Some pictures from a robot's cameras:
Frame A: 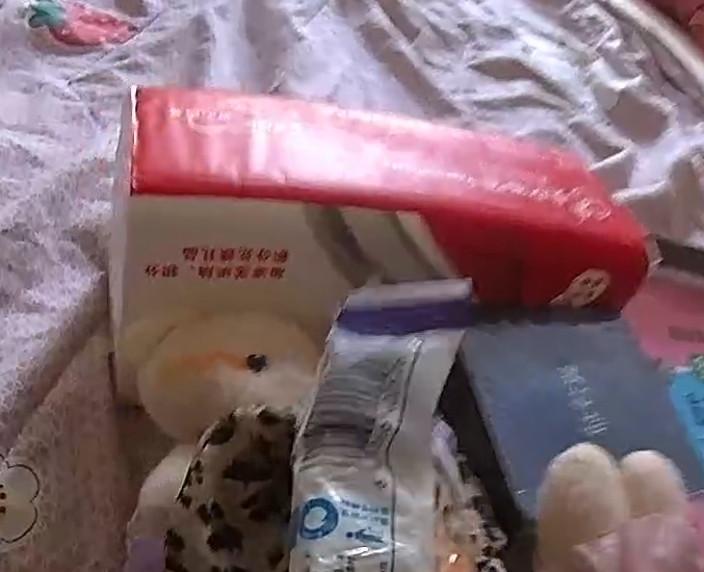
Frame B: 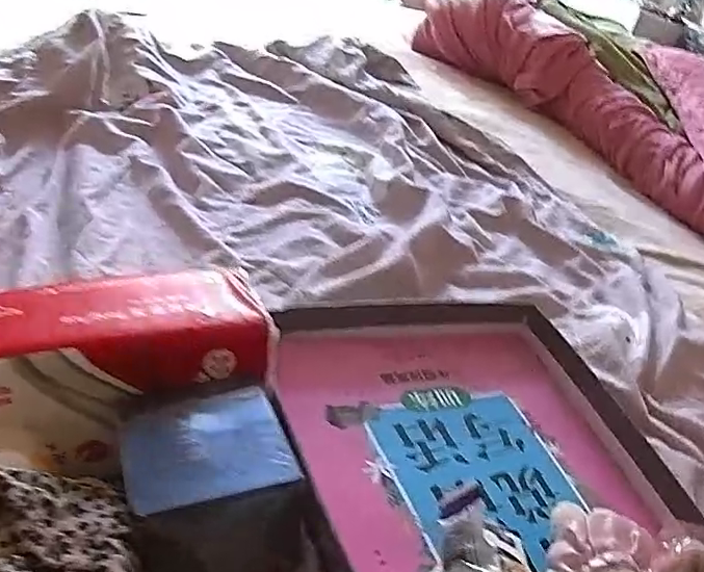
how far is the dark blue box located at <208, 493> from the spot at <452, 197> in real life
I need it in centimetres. 50.7
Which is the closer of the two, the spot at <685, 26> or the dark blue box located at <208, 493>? dark blue box located at <208, 493>
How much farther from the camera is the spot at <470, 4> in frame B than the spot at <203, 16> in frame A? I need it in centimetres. 80.8
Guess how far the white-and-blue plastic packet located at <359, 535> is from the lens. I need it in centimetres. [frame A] 9.7
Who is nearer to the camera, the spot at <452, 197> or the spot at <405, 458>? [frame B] spot at <405, 458>
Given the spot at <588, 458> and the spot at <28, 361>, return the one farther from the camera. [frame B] spot at <588, 458>
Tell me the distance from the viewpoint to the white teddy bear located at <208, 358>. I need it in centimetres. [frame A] 15.1
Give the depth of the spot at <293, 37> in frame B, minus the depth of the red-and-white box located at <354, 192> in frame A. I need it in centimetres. 80.6
